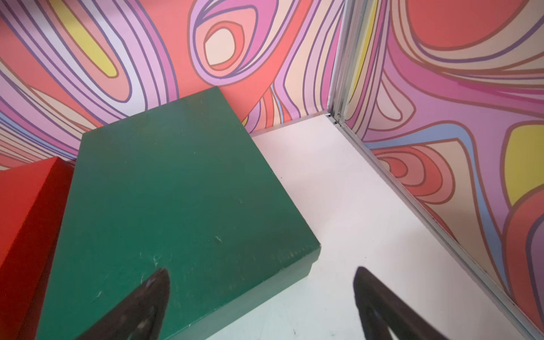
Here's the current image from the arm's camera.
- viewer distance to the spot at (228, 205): 21.7 cm
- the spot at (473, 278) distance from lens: 25.8 cm
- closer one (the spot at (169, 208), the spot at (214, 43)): the spot at (169, 208)
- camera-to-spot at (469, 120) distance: 23.6 cm
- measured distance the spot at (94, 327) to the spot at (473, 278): 40.3 cm
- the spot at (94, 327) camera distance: 6.2 cm
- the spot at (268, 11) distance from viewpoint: 34.1 cm
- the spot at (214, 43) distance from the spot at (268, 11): 11.2 cm
